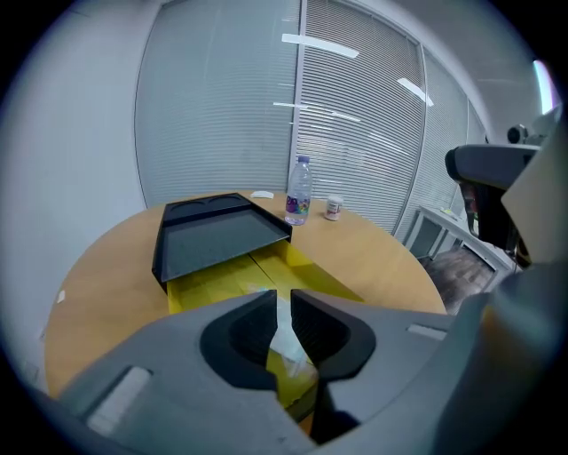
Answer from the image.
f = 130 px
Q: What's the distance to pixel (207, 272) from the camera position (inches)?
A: 8.1 inches
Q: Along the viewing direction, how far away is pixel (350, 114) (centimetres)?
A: 64.0 centimetres
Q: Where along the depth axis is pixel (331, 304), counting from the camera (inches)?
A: 2.8 inches
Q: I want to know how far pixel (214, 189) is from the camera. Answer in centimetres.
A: 77.9 centimetres
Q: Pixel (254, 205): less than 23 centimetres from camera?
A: no
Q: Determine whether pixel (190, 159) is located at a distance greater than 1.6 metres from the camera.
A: no
